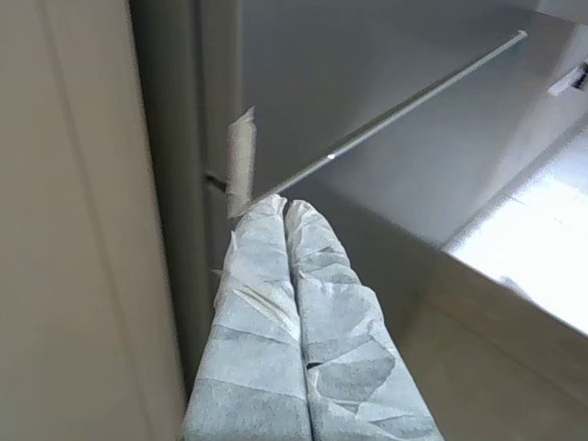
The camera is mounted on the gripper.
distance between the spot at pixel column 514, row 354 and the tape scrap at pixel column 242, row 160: 117.6cm
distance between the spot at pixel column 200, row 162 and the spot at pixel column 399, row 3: 25.1cm
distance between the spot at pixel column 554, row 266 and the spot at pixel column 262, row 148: 138.9cm
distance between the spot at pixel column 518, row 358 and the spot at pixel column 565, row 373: 11.1cm
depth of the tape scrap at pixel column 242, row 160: 47.2cm
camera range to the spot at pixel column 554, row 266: 160.8cm
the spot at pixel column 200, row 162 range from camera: 48.6cm
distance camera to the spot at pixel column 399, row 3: 53.2cm
